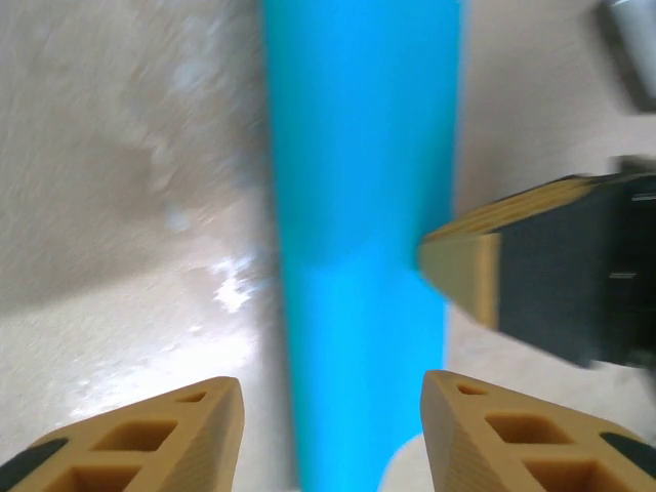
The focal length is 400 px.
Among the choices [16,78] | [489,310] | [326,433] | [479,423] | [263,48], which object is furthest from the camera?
[326,433]

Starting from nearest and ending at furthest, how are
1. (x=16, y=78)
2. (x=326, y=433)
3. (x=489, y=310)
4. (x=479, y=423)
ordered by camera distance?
1. (x=479, y=423)
2. (x=16, y=78)
3. (x=489, y=310)
4. (x=326, y=433)

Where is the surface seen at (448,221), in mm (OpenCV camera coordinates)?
(54, -9, 175)

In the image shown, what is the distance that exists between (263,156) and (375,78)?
0.047 m

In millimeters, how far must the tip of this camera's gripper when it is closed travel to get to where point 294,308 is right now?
56

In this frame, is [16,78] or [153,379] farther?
[153,379]

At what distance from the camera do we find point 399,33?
0.450 ft

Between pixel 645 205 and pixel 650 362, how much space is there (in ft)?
0.162

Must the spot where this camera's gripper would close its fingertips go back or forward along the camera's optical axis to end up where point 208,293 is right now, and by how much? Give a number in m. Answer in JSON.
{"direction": "forward", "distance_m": 0.037}

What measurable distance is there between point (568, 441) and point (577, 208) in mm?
83

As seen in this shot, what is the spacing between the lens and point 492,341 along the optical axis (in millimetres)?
216

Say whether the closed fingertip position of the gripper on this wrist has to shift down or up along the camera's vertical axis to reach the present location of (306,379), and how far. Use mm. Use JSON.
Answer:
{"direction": "down", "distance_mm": 20}

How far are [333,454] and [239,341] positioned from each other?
0.074m

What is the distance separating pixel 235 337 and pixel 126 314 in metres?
0.037

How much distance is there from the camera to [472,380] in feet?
0.272

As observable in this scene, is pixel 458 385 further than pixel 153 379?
No

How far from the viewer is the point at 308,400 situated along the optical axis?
0.161m

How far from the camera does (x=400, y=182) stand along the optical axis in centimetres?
15.5

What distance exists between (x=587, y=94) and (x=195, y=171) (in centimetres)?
19.9

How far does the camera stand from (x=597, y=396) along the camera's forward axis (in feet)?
0.987

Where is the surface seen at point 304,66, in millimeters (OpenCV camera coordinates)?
(-6, -55, 123)

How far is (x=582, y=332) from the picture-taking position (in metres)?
0.131

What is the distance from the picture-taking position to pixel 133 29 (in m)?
0.102

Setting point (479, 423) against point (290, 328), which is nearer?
point (479, 423)

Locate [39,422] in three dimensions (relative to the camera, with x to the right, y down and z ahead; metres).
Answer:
(-0.083, 0.053, 0.116)

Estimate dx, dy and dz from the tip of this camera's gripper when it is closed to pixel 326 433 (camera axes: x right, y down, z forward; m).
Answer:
(0.000, 0.046, 0.075)

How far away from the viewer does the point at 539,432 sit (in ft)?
0.228
